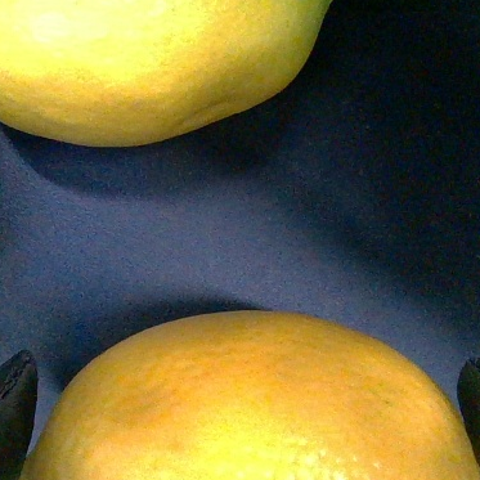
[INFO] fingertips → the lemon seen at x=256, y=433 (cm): 3
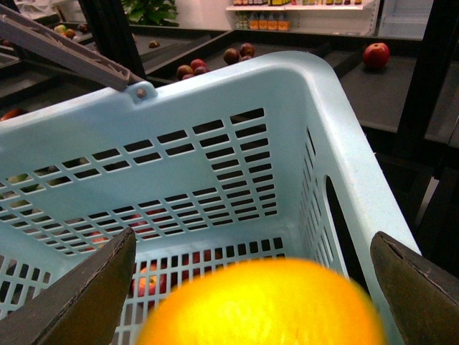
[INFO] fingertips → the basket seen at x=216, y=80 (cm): 14
